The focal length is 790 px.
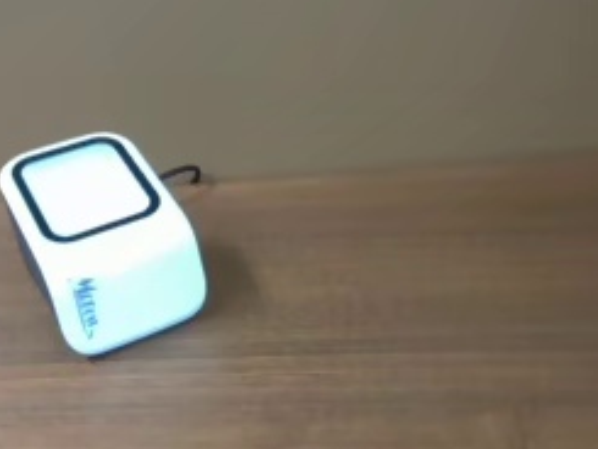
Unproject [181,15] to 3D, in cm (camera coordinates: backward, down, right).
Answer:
(-57.8, -15.5, -8.8)

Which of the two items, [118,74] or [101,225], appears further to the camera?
[118,74]

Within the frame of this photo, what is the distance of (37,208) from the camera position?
44.9 centimetres

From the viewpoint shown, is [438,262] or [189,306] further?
[438,262]

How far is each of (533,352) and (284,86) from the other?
0.938 ft

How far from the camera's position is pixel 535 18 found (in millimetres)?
580

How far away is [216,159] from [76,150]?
164mm

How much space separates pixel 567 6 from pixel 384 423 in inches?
13.85

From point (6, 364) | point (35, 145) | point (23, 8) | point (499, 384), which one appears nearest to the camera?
point (499, 384)

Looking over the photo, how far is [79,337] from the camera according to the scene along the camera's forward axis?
1.419ft

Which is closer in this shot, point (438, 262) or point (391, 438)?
point (391, 438)

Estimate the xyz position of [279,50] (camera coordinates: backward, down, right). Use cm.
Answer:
(-59.1, -13.1, -1.6)

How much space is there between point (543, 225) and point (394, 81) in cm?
15.6

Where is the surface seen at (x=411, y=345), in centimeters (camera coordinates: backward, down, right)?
(-43.1, 6.4, 5.9)

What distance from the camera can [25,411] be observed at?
0.405 m

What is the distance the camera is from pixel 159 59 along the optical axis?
0.595 meters

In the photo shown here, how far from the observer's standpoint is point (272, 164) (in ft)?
2.093

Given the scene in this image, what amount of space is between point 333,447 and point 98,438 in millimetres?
115

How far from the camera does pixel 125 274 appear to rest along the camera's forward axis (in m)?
0.433

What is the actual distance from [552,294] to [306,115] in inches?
9.51

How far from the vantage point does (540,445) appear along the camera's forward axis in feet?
1.175

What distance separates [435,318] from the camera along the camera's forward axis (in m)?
0.449

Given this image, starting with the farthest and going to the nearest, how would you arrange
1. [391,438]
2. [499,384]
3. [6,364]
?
1. [6,364]
2. [499,384]
3. [391,438]
